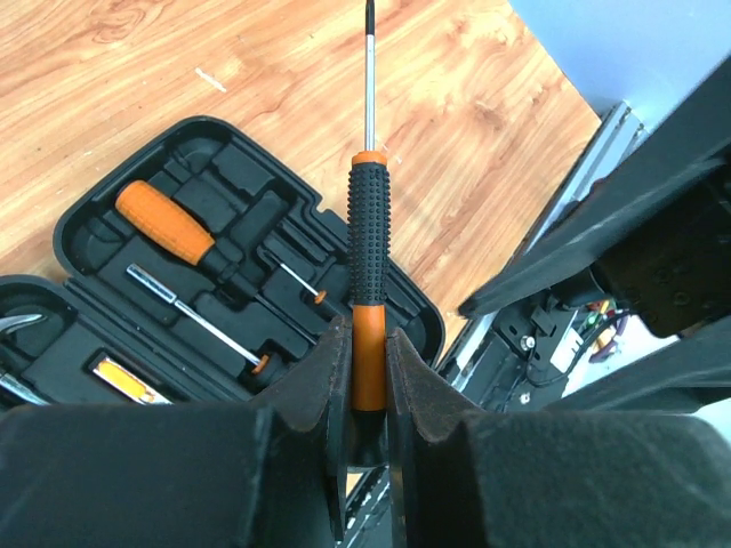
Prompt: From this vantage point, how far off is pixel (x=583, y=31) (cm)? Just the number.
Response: 55.9

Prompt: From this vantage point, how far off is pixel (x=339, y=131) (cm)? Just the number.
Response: 38.9

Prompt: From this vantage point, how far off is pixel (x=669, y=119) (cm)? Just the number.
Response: 12.5

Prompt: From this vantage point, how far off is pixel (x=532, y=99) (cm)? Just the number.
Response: 51.8

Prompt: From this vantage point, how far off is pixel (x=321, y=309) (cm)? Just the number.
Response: 32.2

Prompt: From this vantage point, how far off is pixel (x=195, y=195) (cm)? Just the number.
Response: 29.8

